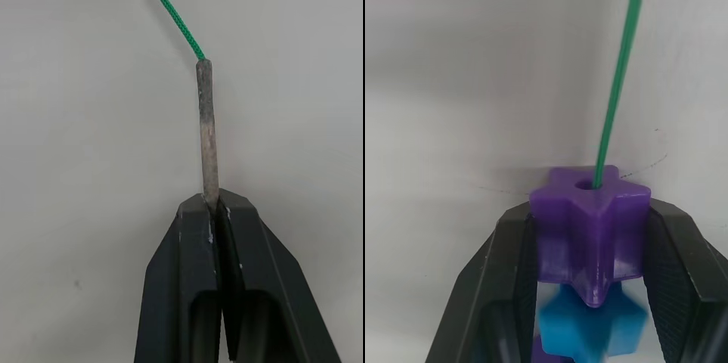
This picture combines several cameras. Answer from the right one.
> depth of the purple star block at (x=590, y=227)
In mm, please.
Somewhere near 72 mm.
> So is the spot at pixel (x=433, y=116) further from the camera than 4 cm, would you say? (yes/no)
Yes
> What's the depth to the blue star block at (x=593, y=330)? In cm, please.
The depth is 8.9 cm.
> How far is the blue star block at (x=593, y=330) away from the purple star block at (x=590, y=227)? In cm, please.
About 3.8 cm.
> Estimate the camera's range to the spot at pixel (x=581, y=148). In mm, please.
88 mm or so.
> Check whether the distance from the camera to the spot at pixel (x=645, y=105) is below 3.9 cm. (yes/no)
No
